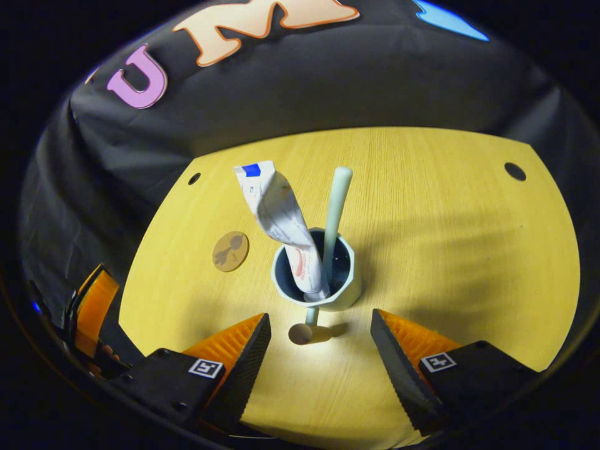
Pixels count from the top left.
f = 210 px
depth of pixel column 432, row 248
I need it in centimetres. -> 22.9 centimetres
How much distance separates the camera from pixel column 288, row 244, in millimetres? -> 154 millimetres
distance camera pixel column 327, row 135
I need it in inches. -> 18.2 inches
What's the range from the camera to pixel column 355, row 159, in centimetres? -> 37.7 centimetres
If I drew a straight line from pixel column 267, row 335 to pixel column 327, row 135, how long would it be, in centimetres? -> 49.4 centimetres
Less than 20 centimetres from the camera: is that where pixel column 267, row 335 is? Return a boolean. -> true
